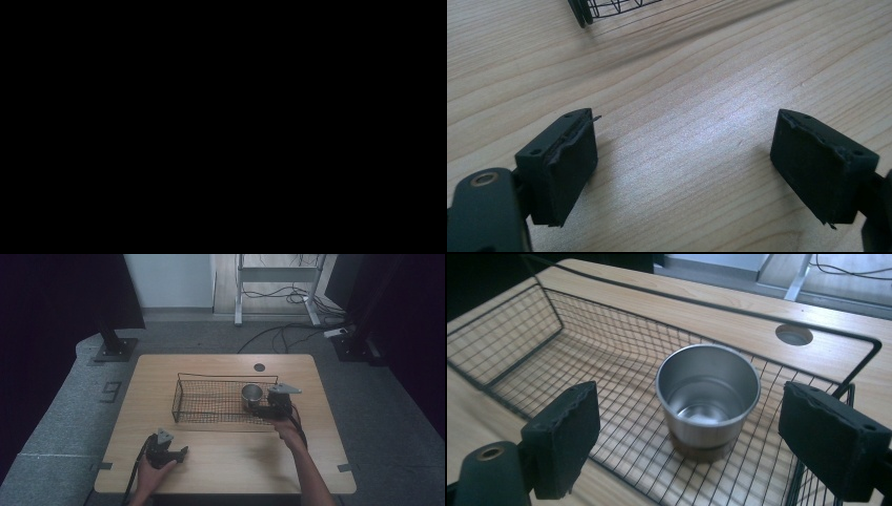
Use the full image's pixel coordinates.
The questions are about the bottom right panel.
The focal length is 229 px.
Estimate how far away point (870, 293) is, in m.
1.462
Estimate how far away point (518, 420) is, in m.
0.266
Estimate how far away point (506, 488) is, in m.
0.048
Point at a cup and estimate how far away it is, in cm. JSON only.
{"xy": [708, 397], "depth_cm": 24.4}
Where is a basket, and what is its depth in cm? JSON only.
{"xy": [543, 348], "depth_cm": 34.3}
